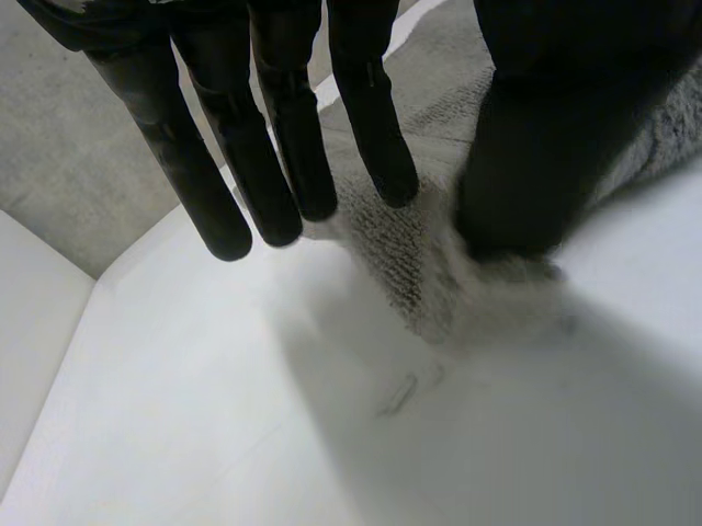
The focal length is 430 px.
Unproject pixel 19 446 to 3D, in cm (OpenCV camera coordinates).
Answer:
(-25.3, 13.7, 32.5)

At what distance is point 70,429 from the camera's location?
302 millimetres

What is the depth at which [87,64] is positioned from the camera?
0.542 metres

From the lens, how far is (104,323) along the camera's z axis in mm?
431

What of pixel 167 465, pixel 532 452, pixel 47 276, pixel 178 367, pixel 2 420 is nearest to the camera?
pixel 532 452

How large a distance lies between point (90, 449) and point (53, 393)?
5.81 inches

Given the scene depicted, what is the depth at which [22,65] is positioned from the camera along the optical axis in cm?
52.1

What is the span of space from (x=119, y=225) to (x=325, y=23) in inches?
16.49

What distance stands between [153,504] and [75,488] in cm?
8.5

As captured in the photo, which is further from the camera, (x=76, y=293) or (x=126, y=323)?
(x=76, y=293)

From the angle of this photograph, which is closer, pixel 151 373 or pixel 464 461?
pixel 464 461

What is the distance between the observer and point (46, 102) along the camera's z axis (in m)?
0.542

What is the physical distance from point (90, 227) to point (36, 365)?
0.270 meters

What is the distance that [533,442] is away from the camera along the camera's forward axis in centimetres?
13.1

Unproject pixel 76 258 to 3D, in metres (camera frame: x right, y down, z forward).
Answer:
(-0.400, -0.012, 0.619)

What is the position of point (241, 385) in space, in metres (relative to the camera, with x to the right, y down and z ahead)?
(-0.057, 0.062, 0.223)

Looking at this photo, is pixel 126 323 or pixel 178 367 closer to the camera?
pixel 178 367

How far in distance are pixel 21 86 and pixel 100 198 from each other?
0.158m

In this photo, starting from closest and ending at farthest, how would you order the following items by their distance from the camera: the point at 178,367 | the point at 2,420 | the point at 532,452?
the point at 532,452 < the point at 178,367 < the point at 2,420

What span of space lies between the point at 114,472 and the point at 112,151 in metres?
0.488

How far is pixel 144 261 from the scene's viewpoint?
0.522m

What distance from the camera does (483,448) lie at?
0.450ft

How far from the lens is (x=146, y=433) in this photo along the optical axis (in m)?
0.243
